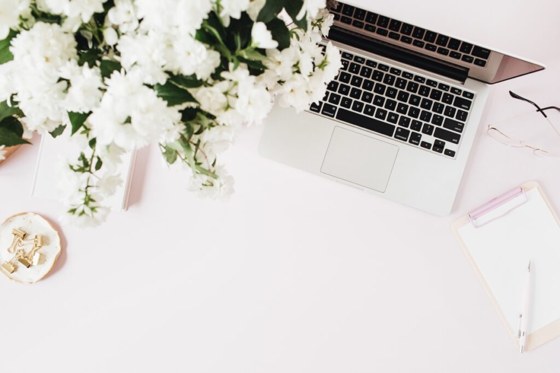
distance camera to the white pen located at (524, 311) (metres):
0.931
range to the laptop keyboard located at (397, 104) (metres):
0.898
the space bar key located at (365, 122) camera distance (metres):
0.904
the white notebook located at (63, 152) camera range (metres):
0.897
